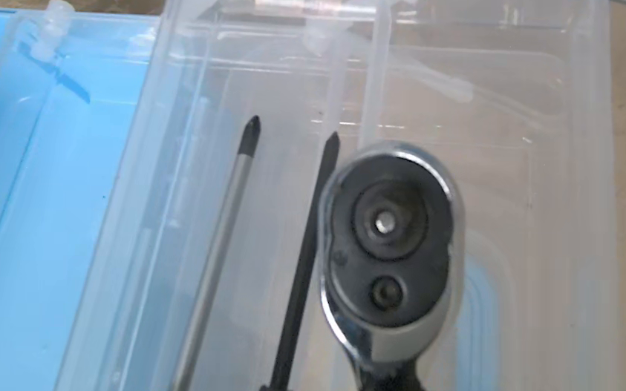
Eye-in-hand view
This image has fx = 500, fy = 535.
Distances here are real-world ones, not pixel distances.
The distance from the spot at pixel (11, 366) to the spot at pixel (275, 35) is 215 millimetres.
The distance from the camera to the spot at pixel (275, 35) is 159 millimetres.
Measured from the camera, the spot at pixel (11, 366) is 276 millimetres away.
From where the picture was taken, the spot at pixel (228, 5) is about 159 millimetres away.
